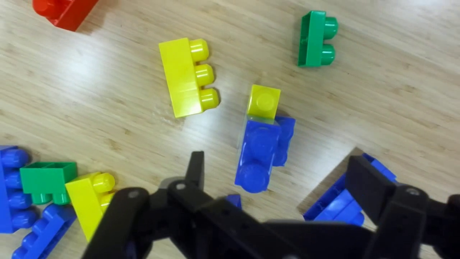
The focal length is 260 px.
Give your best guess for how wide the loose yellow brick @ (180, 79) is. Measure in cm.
6.1 centimeters
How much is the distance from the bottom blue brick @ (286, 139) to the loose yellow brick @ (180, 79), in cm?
15.2 centimeters
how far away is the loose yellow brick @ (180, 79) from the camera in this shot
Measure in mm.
332 millimeters
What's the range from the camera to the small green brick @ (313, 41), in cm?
31.4 centimeters
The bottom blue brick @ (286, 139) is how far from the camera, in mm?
325 millimeters
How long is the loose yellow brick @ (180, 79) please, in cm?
9.4 centimeters
